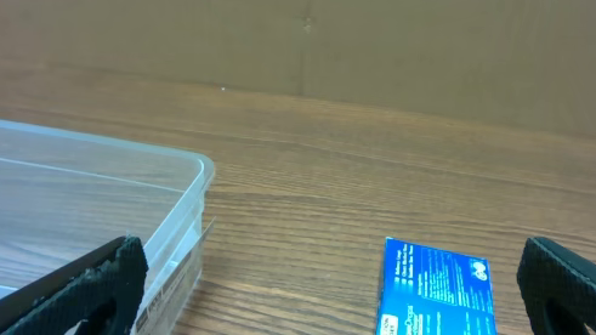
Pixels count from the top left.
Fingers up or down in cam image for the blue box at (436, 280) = down
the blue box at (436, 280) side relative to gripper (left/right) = right
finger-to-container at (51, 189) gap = 13 inches
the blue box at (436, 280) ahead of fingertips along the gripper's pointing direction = 6 inches
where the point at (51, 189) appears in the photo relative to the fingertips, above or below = above
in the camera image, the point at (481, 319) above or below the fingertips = below
